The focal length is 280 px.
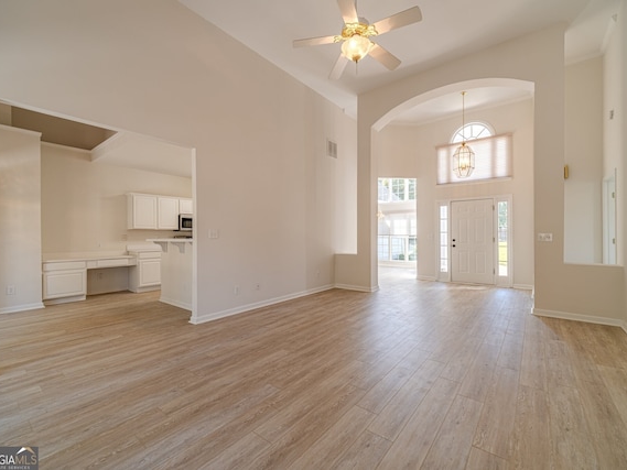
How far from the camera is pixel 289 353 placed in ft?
9.10

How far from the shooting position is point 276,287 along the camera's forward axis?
16.2 ft

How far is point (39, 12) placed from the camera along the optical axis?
8.61ft

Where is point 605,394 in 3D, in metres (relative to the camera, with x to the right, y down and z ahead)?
(2.13, 1.17, 1.95)

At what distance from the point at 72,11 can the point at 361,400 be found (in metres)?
4.45

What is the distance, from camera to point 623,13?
3.41 meters

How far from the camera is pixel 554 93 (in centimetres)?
381

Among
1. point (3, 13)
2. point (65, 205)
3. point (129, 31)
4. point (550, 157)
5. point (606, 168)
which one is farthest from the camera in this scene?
point (65, 205)

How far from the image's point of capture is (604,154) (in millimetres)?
4647

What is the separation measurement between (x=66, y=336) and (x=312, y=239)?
13.0 feet

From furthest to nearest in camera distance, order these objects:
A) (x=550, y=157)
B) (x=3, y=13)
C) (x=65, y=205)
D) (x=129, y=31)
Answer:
(x=65, y=205) > (x=550, y=157) > (x=129, y=31) > (x=3, y=13)

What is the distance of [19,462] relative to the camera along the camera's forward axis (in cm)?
151

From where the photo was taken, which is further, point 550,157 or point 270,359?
point 550,157

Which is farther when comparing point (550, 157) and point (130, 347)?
point (550, 157)

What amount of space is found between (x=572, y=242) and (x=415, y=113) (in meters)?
4.34

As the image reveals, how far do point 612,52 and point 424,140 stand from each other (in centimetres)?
364

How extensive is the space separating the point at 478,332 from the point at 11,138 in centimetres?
748

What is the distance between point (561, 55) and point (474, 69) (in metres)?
1.09

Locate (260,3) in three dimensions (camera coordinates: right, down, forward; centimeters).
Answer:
(-68, -300, 359)

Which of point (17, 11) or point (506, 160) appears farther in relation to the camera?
point (506, 160)

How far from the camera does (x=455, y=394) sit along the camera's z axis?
2003 millimetres

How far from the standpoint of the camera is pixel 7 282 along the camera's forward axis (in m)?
4.44

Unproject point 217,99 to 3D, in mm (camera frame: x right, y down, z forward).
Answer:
(-1389, -1969, 4047)
